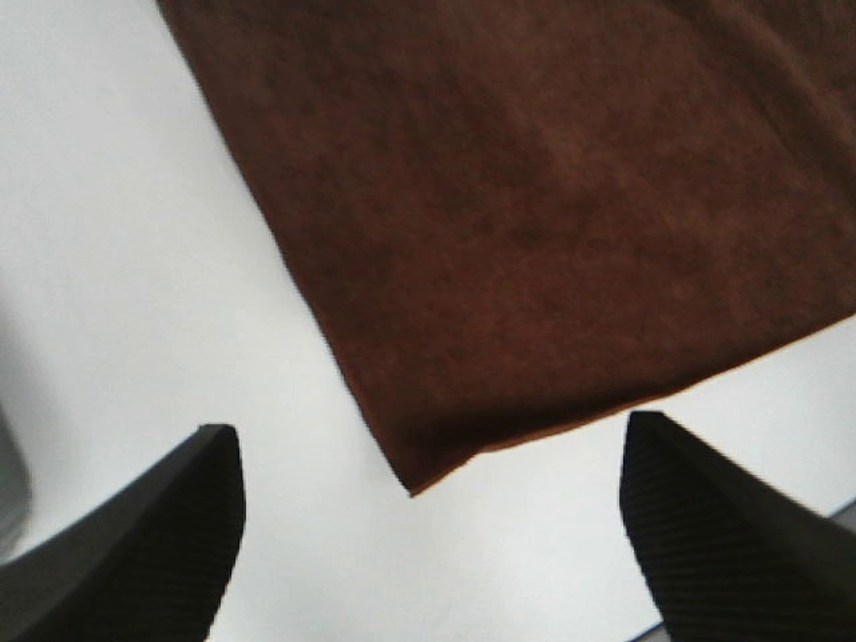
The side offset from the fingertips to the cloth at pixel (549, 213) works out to 3 inches right.
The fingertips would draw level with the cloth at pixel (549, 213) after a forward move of 9 inches.
